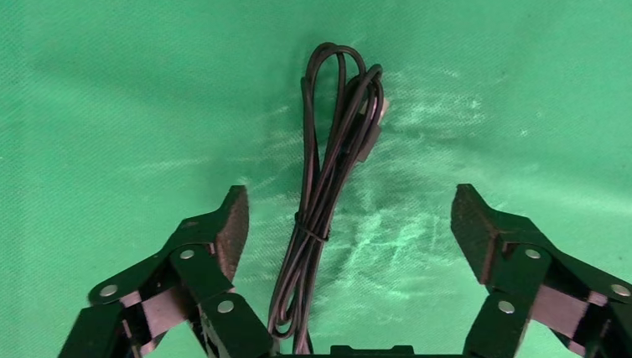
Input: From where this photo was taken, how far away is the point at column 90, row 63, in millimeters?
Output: 150
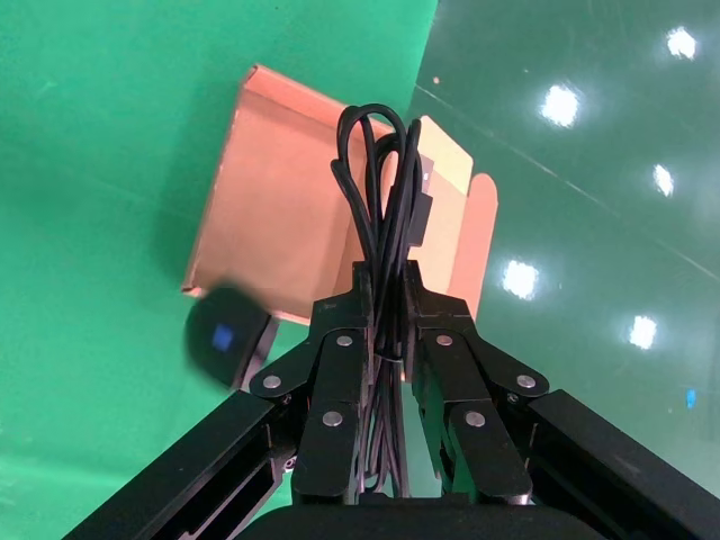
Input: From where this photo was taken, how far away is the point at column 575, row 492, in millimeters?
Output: 88
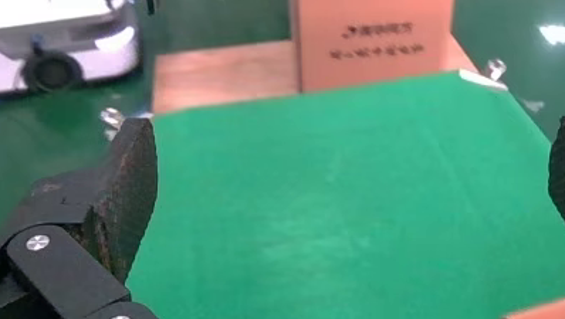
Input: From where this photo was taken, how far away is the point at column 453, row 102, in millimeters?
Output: 897
